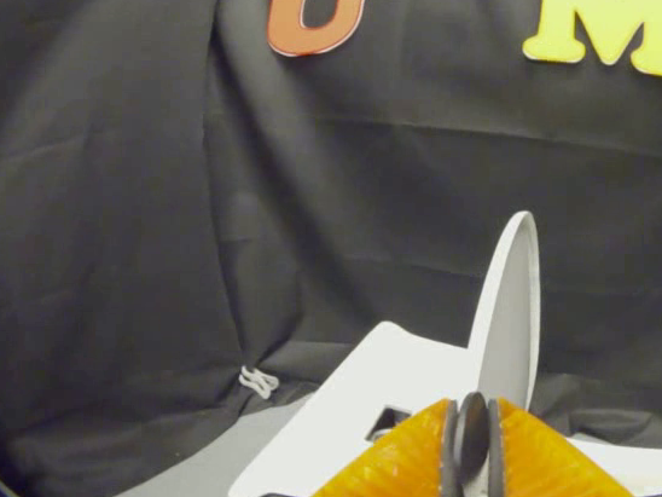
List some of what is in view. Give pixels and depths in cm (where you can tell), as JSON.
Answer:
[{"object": "small white clip", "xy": [259, 381], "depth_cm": 135.8}, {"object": "white toilet lid", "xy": [509, 305]}, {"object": "black cloth wall", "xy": [180, 208], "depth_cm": 109.6}]

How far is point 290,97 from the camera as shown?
39.46 inches

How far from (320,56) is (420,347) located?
85.4cm

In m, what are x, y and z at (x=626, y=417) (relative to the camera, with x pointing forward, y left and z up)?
(0.850, -0.864, -0.642)

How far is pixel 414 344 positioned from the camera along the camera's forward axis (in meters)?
0.500

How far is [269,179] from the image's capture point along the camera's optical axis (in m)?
1.145

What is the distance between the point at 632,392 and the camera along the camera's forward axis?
0.832 m

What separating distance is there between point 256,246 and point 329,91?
1.908 feet

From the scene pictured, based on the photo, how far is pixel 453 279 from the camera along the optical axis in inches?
38.69

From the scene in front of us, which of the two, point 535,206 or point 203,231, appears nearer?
point 535,206

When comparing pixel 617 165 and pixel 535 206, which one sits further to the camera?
pixel 535 206

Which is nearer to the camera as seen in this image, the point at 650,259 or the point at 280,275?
the point at 650,259

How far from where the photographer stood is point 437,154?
86.6 centimetres

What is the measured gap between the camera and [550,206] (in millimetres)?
773

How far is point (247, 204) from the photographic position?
3.941 feet

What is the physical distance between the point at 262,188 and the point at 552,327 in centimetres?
95.3

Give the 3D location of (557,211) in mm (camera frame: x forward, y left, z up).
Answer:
(768, -504, 101)

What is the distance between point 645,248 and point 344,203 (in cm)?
79.0
